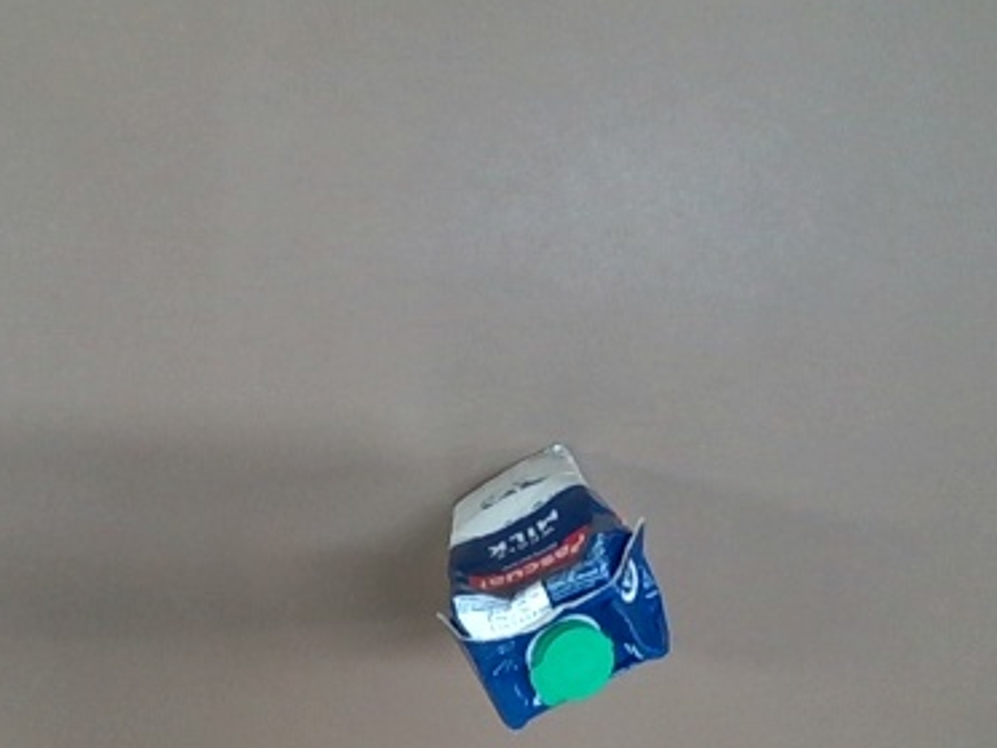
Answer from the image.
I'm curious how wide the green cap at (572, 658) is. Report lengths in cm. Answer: 3.4
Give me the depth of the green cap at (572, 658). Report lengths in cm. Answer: 39.7
